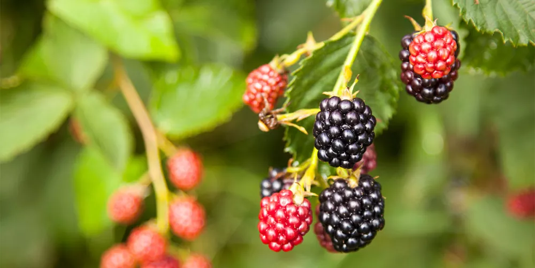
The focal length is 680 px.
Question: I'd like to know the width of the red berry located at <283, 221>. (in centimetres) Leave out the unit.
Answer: 1.8

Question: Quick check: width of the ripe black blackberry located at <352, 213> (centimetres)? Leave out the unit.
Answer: 2.0

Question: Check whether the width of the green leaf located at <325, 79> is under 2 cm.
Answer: No.

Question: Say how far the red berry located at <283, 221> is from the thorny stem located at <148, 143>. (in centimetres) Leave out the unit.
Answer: 13.7

